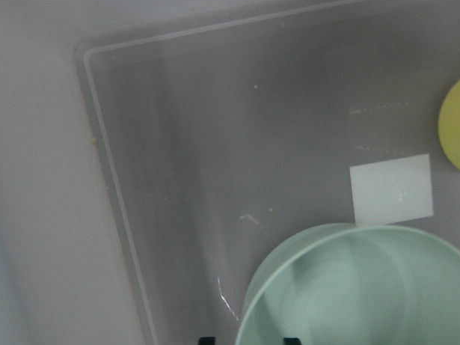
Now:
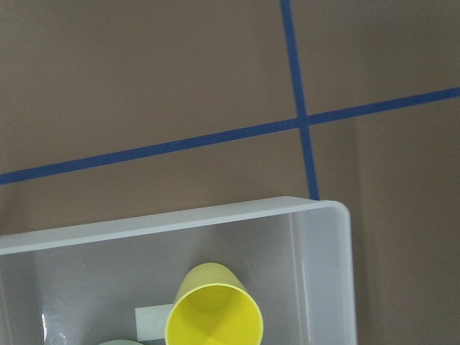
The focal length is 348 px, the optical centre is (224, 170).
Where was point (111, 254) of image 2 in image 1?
[298, 67]
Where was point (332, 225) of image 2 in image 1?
out of view
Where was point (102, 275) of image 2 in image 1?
[281, 107]
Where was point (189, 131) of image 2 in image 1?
out of view
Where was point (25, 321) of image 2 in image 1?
[142, 196]
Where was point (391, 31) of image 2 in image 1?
out of view
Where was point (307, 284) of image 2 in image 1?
out of view
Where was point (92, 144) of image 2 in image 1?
out of view
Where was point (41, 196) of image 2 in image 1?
out of view
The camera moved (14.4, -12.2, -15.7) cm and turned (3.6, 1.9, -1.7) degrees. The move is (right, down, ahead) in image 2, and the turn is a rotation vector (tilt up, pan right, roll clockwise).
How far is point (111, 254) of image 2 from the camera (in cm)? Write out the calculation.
In image 1: (298, 67)
Lens distortion: small
With the camera's turn undone = (298, 67) rotated by (-3.6, -1.9, 1.7) degrees = (288, 93)
Parallax in x = 288 - 111 = 177 px
Pixels from centre = 288 - 224 = 64 px
Depth = (focal length * move right - pixels from centre * move ahead) / parallax = (348 * 14.4 - 64 * (-15.7)) / 177 = (5011.2 - (-1004.8)) / 177 = 6016 / 177 = 34.0 cm
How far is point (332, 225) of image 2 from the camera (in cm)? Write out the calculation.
In image 1: out of view, so can't triangulate
Estimated depth ~ 28.9 cm
